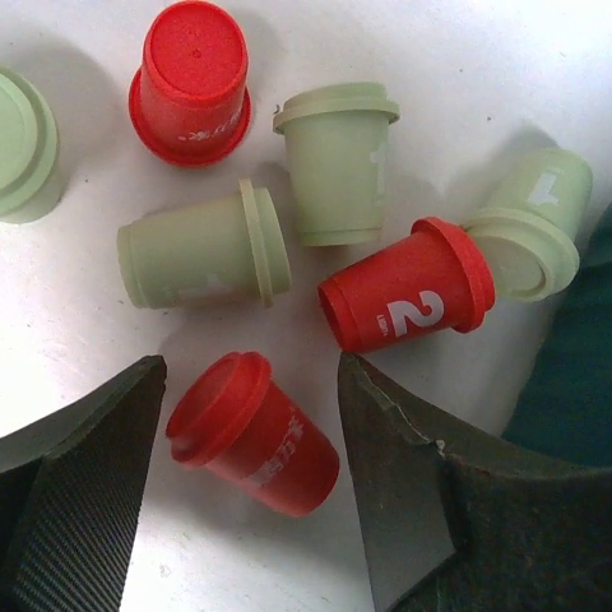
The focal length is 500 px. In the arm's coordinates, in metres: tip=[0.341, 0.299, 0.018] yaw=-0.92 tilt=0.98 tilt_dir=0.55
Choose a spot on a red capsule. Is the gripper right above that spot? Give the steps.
Red capsule: at (255, 434)
Spot straight below the gripper: (233, 369)
Gap right in the picture: about 0.002 m
Gap up in the picture: about -0.014 m
Picture right, in the arm's axes = (cos(yaw), sin(yaw)) = (cos(-0.92), sin(-0.92)) = (0.606, -0.796)
Picture up, in the arm's axes = (-sin(yaw), cos(yaw)) = (0.796, 0.606)
Move = gap right * picture right + gap up * picture up = 0.002 * (0.606, -0.796) + (-0.014) * (0.796, 0.606) = (-0.010, -0.010) m
Goal = tip + move = (0.341, 0.299) + (-0.010, -0.010) = (0.331, 0.289) m
Length of the move = sqrt((-0.010)^2 + (-0.010)^2) = 0.014 m
Lined up (within 0.02 m)? 0.014 < 0.02, so yes
